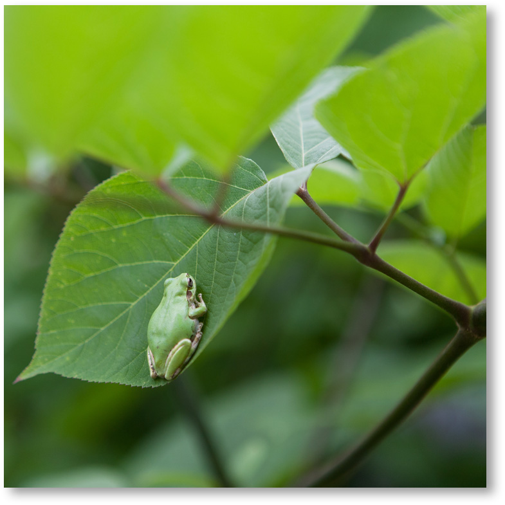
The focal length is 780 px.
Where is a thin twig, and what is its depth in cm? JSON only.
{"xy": [337, 244], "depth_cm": 23.1}
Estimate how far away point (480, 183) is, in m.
0.34
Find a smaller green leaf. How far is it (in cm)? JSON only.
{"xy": [410, 99], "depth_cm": 23.6}
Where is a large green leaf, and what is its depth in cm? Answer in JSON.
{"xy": [165, 75], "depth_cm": 19.3}
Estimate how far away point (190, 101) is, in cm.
19.7
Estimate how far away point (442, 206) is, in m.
0.34
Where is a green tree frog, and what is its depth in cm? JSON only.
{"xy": [174, 327], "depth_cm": 29.0}
